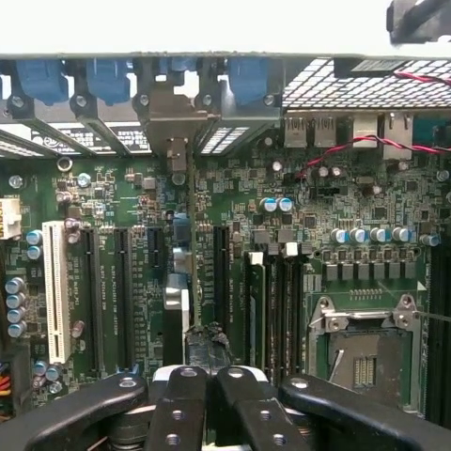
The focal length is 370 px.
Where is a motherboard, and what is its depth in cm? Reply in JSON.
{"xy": [274, 253], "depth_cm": 21.9}
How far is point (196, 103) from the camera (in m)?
0.121
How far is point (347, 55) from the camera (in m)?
0.082
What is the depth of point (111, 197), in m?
0.230
